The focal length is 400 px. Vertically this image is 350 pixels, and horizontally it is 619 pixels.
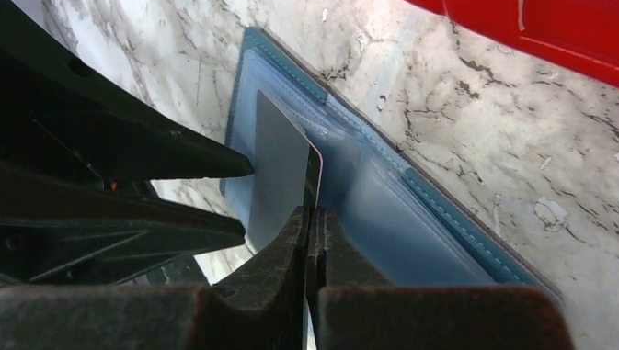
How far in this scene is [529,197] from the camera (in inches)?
3.95

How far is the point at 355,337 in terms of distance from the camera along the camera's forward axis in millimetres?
31

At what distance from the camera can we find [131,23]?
0.303 metres

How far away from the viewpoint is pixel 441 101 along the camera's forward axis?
0.114 metres

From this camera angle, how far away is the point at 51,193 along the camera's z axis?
0.136 metres

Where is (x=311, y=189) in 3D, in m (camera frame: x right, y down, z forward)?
(0.001, 0.006, 0.162)

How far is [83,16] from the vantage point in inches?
16.15

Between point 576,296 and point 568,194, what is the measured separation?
0.027 m

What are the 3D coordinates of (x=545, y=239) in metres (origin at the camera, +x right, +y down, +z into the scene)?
(0.061, 0.017, 0.100)

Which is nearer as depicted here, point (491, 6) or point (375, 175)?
point (491, 6)

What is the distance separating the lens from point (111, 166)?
18.9 cm

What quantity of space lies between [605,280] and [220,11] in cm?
19.1

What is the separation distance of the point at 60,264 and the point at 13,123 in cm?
5.8

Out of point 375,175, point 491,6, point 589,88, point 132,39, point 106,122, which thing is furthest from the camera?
point 132,39

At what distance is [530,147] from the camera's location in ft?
0.319

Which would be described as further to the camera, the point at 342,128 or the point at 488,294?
the point at 342,128

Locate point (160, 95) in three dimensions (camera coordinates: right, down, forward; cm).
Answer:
(-10.6, -5.7, 28.9)

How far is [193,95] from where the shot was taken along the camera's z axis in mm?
245

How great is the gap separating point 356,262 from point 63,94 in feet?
0.430

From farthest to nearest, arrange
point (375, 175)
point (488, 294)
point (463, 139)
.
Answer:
point (375, 175) → point (463, 139) → point (488, 294)

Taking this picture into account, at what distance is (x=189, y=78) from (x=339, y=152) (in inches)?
5.37

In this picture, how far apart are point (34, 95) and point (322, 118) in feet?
0.358

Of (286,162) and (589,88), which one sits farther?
(286,162)
